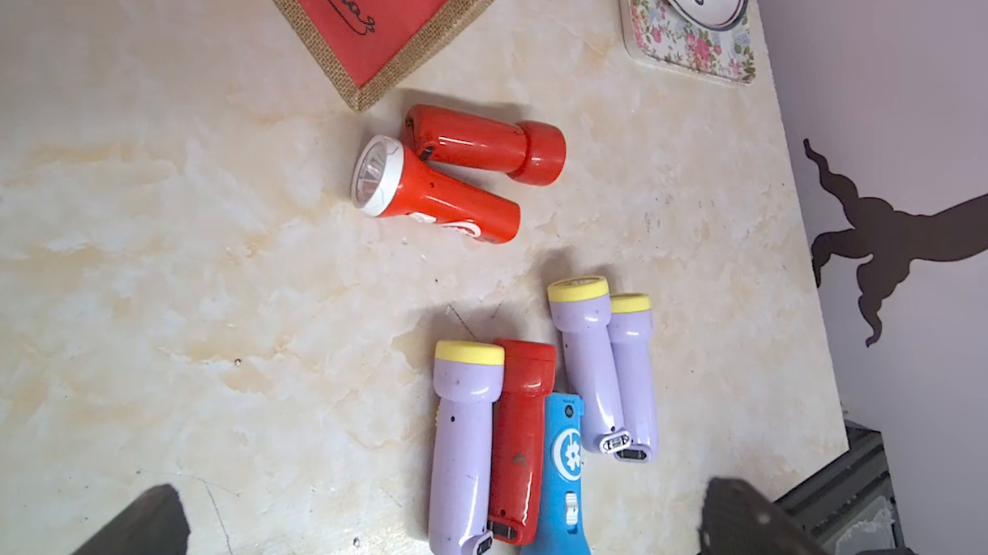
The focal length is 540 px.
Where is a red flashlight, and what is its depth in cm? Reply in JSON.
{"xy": [446, 136], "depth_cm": 36.8}
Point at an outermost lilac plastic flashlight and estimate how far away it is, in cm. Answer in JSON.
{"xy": [468, 365], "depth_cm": 34.0}
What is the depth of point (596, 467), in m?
0.438
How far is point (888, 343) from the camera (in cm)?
68.1
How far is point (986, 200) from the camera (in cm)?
59.9
